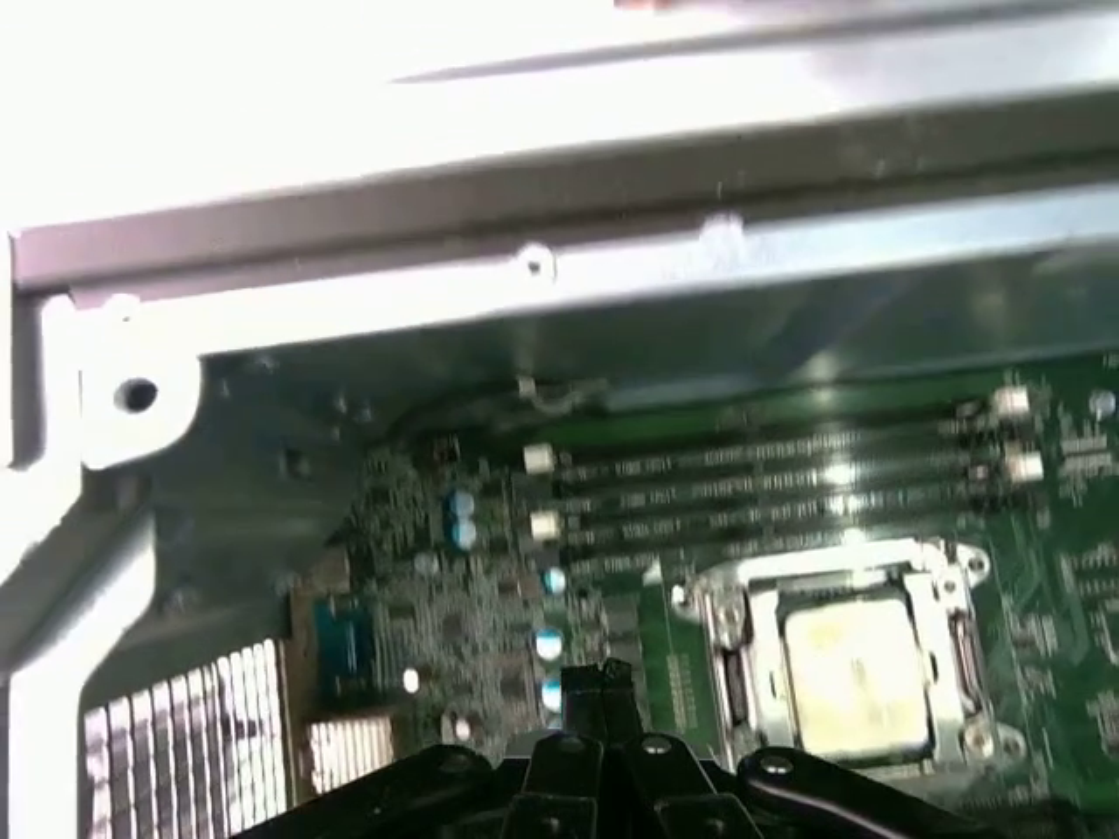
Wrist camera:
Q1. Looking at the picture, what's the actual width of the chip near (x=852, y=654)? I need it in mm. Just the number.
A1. 41

